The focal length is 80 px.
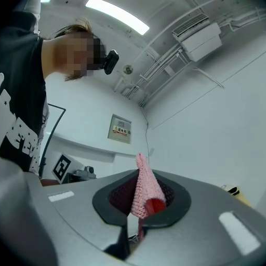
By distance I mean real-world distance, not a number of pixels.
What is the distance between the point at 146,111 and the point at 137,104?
315mm

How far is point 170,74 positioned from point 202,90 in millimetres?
946

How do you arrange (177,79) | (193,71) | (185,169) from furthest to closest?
(177,79), (193,71), (185,169)

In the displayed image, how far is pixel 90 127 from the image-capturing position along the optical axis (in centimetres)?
113.2

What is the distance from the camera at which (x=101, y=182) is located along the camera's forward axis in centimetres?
6.7

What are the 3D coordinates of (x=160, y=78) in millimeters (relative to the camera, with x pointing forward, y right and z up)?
(1653, 668, 1377)

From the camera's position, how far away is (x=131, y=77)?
1.695 meters

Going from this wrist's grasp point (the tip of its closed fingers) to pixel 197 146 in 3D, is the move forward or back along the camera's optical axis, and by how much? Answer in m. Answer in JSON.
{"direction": "forward", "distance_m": 0.762}

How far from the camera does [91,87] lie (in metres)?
1.476

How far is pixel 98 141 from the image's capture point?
3.660 feet

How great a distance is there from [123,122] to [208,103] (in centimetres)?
157.9

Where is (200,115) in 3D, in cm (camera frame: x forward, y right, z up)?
(92.5, 103.0, 26.9)

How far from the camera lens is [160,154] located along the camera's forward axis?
4.503 feet

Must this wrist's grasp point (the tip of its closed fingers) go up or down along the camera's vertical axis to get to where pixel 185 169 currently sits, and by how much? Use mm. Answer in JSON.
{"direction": "down", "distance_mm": 486}

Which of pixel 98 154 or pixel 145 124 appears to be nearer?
pixel 98 154

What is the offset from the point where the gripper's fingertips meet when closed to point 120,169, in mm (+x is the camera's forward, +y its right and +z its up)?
(1061, -213, -510)

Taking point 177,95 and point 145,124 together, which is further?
point 145,124

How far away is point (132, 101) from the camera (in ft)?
6.919

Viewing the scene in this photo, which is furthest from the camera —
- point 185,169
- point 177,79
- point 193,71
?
point 177,79

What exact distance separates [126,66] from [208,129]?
1.801 m

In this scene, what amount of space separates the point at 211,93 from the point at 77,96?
227.9cm

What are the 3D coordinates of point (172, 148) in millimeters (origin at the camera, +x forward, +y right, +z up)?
(1211, 668, -265)

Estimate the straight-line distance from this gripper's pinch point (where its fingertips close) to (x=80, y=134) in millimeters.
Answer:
1157

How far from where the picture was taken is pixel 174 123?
1324 millimetres

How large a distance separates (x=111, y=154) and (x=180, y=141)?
45.12 inches

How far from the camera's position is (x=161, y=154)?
4.459 feet
